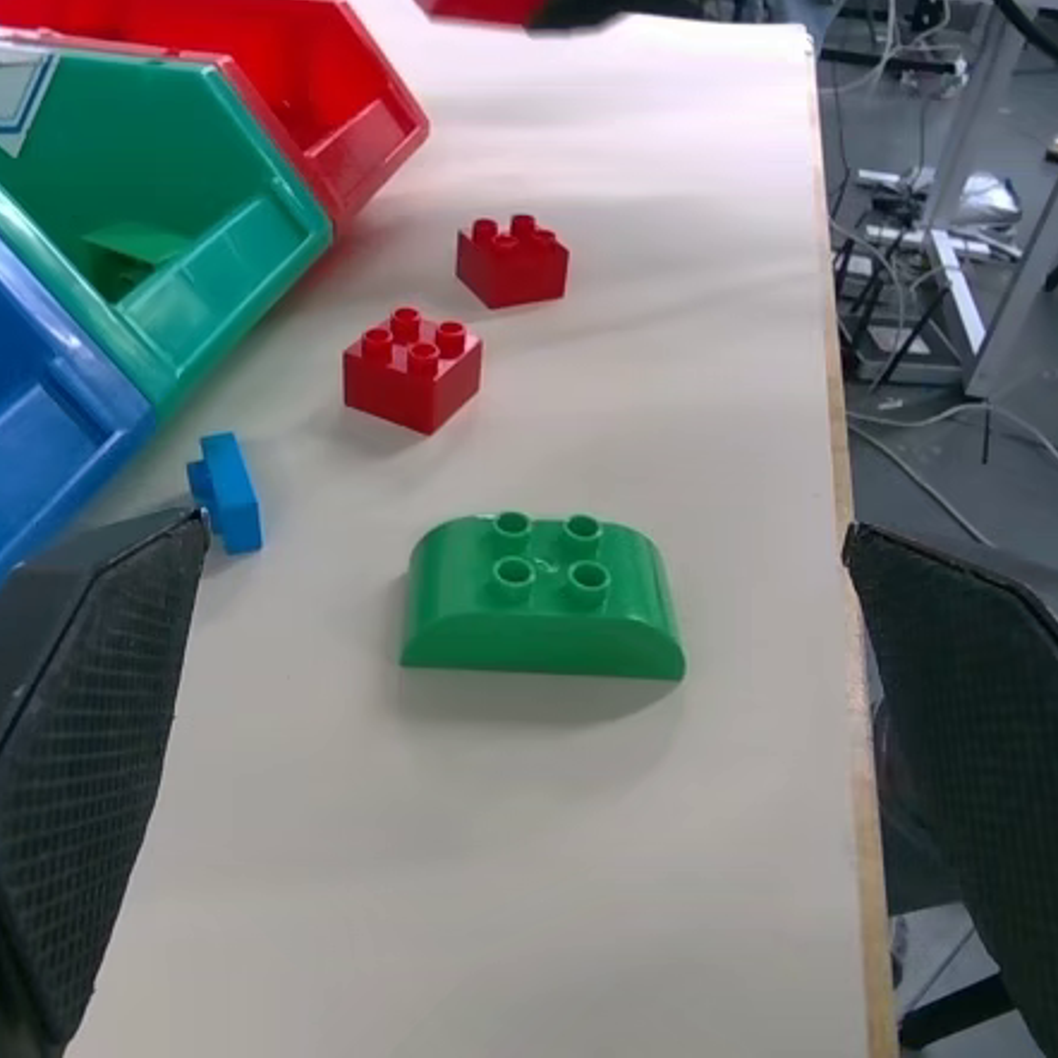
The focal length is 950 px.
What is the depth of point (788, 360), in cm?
32.4
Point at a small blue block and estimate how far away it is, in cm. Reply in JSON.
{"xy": [219, 477], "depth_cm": 23.9}
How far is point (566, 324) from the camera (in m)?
0.339
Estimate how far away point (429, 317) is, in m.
0.341
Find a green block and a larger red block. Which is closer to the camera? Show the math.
Green block: at (513, 592), depth ≈ 20.1 cm
Larger red block: at (410, 374), depth ≈ 27.7 cm
Depths: 20.1 < 27.7
Answer: green block
